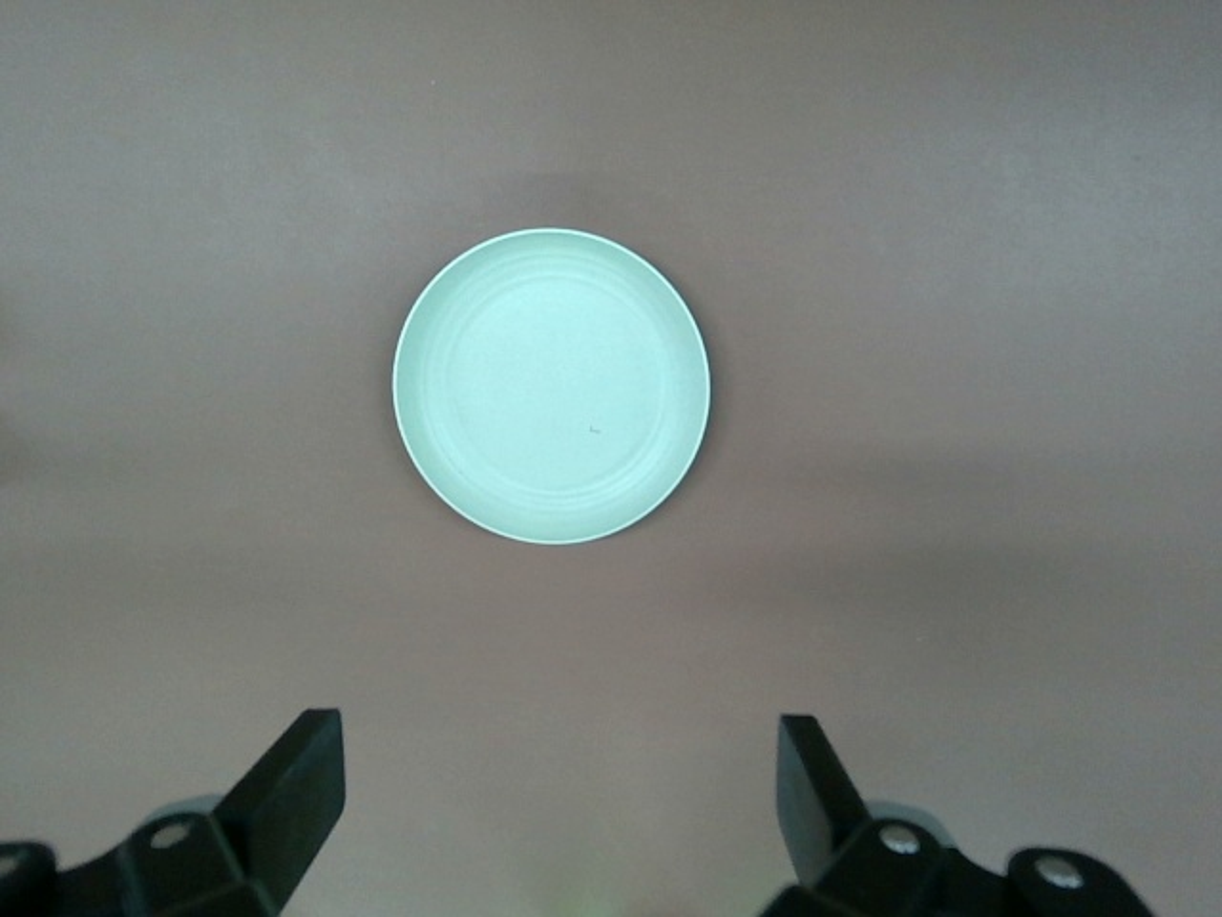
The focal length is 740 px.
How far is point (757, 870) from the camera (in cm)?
64.2
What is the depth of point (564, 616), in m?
0.592
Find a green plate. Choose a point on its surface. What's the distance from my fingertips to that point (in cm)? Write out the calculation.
Where the fingertips would meet: pixel (567, 730), depth ≈ 16.4 cm
Green plate: pixel (554, 363), depth ≈ 54.3 cm
Ahead = object depth - fingertip depth = 54.3 - 16.4 = 37.9 cm
Right of the fingertips ≈ -3.4 cm
Down from the fingertips ≈ -13.1 cm
Total distance = sqrt(ahead^2 + right^2 + down^2) = sqrt(37.9^2 + (-3.4)^2 + (-13.1)^2) = 40.2 cm
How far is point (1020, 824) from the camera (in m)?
0.627
